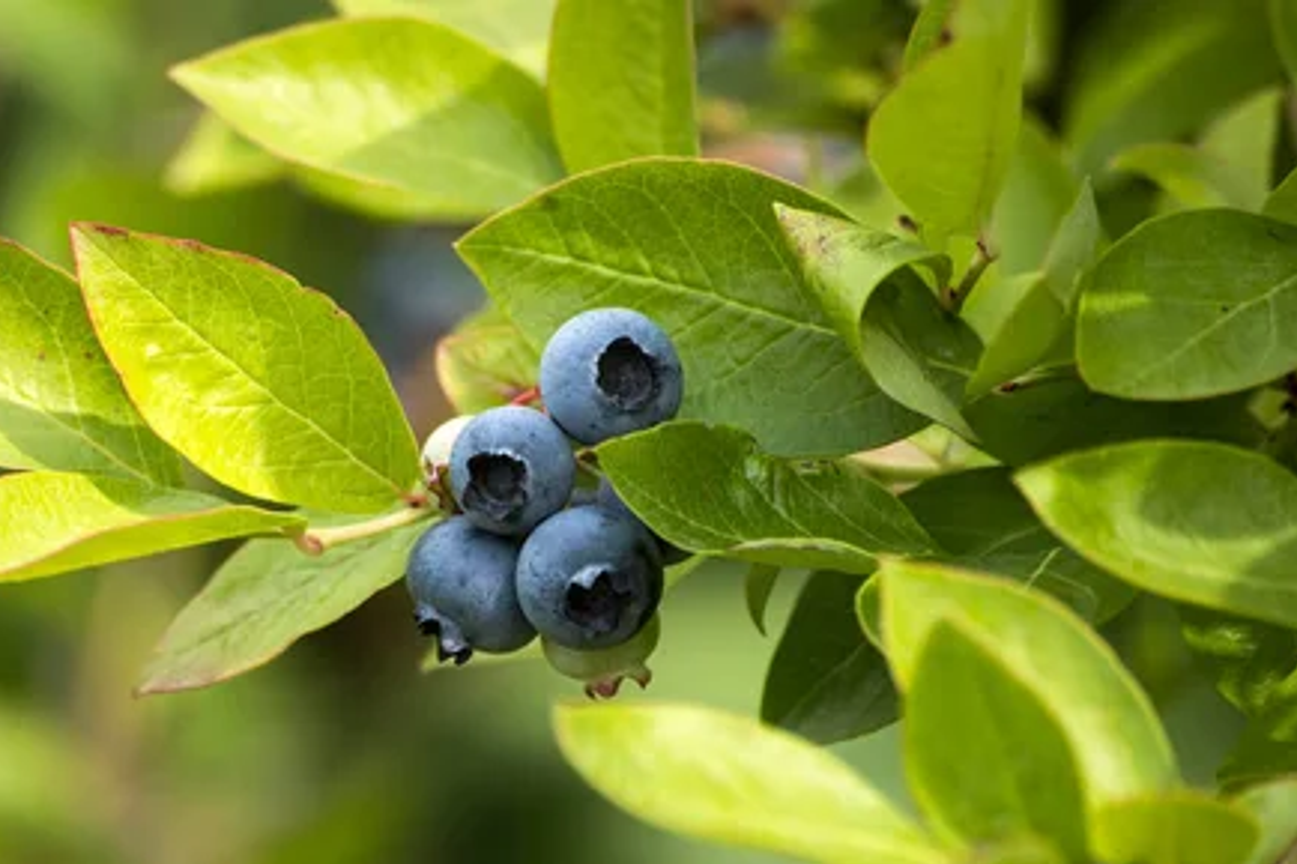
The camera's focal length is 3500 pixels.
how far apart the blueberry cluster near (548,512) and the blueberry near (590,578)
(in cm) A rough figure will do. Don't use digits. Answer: one centimetre
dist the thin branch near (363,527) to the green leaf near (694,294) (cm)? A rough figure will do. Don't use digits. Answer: four centimetres
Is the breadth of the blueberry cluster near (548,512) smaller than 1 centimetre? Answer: nope
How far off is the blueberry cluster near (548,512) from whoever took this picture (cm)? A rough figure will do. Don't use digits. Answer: thirty-three centimetres
